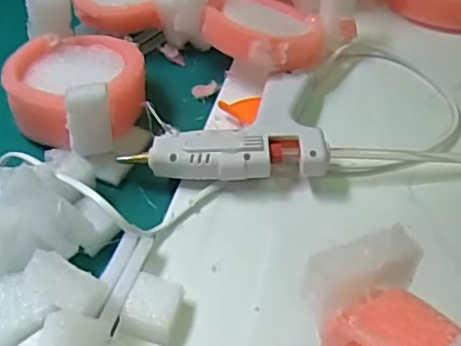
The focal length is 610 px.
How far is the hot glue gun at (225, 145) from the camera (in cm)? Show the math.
Endpoints: (143, 154), (327, 145)
Real span ~ 13.4 cm
Span in the image = sqrt((327 - 143)**2 + (154 - 145)**2) = 184 px
Distance from the camera = focal length * real span / span in the image = 610 * 13.4 / 184 = 44.4 cm
